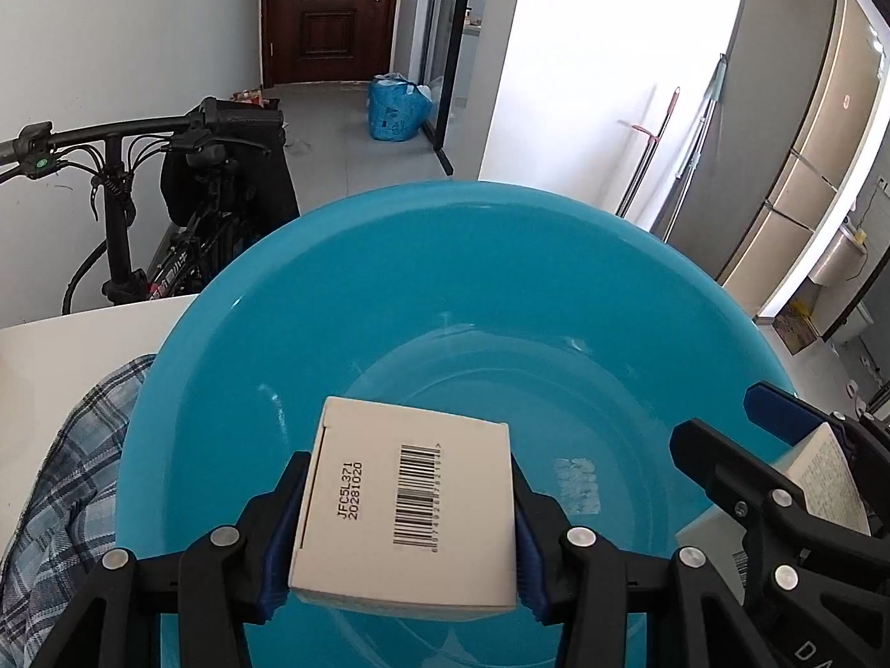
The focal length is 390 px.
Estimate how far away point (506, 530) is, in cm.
8.7
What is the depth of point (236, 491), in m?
0.15
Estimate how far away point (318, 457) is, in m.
0.10
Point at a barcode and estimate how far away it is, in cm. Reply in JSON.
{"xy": [415, 523], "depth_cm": 8.7}
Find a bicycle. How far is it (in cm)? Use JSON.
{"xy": [227, 187], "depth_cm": 92.0}
